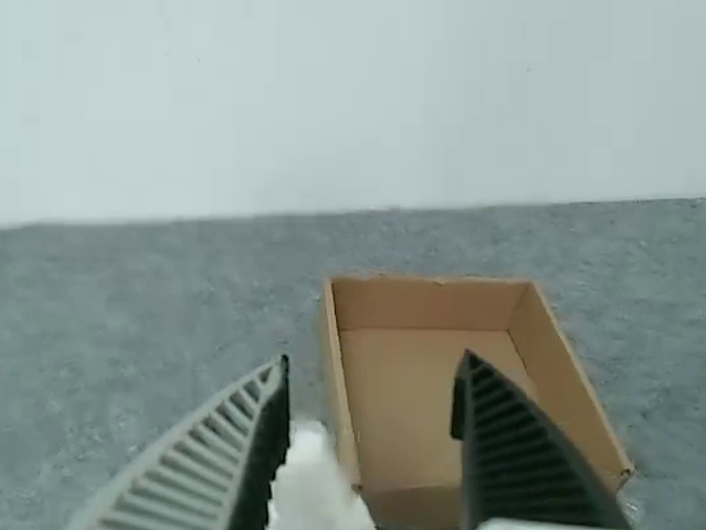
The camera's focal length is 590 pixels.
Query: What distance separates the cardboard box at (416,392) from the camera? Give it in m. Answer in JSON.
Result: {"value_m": 0.402}
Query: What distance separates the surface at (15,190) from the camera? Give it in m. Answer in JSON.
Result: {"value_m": 0.515}
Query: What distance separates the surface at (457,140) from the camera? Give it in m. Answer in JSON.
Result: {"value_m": 0.553}
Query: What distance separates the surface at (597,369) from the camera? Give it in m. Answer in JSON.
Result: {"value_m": 0.409}
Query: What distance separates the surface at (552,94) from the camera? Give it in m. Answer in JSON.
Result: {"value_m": 0.535}
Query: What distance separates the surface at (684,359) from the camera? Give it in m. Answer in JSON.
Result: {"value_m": 0.413}
